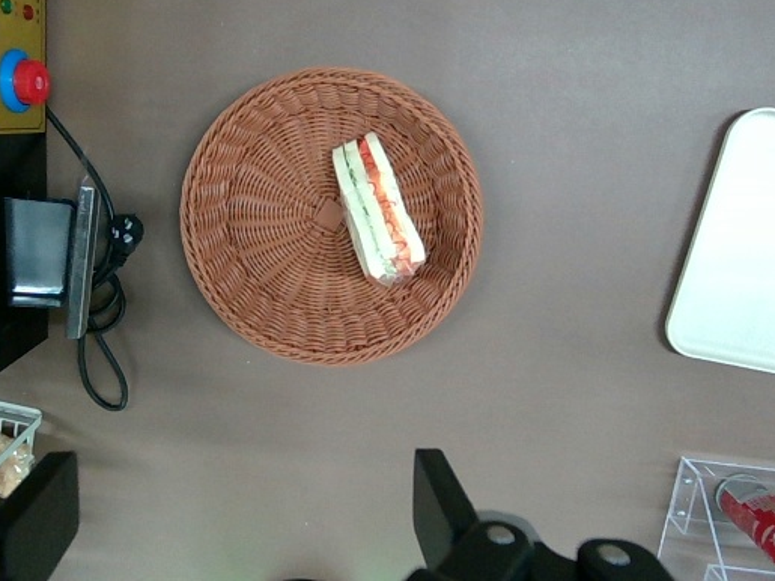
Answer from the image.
Which of the basket seen at x=271, y=261 or the sandwich seen at x=385, y=238 would be the wrong answer to 'which is bigger in real life?'
the sandwich

From a fixed spot the same distance from both, which of the basket seen at x=271, y=261 or the sandwich seen at x=385, y=238 would need more zoom to fill the frame?
the sandwich

